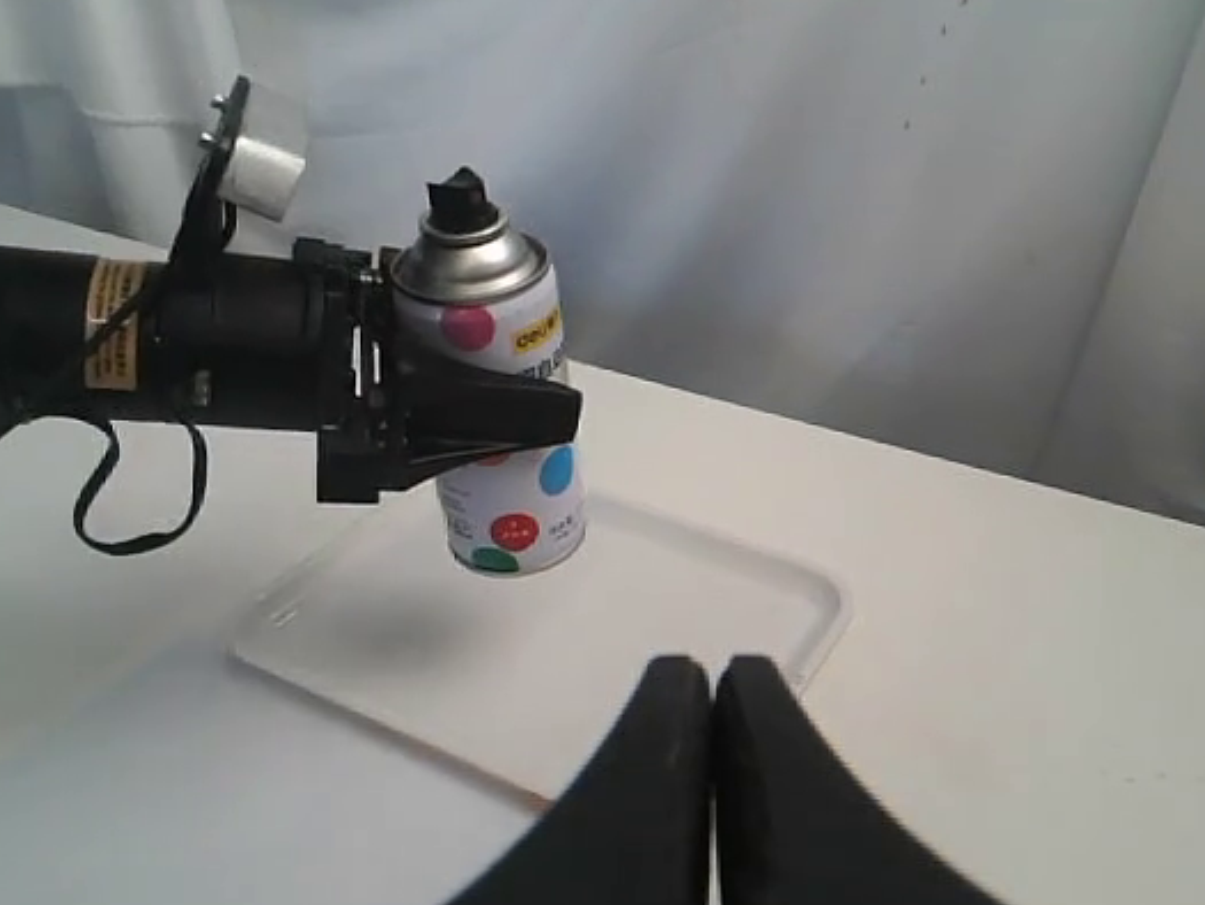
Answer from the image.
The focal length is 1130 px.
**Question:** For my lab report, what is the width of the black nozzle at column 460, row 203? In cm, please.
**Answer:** It measures about 2.1 cm.

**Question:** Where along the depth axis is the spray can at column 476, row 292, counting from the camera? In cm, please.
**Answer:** About 37.2 cm from the camera.

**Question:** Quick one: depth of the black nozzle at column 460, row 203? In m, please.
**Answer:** That's 0.370 m.

